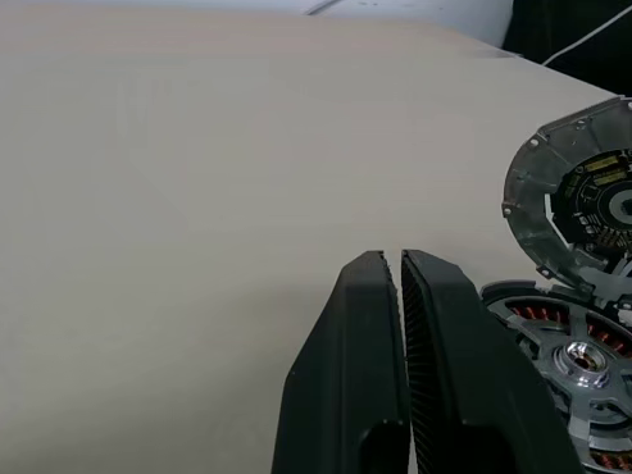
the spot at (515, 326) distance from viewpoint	175 millimetres
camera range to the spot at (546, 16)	854 millimetres
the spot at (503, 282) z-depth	192 millimetres
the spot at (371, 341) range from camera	69 millimetres
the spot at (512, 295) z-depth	186 millimetres
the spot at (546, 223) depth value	183 millimetres
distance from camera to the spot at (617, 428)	151 millimetres
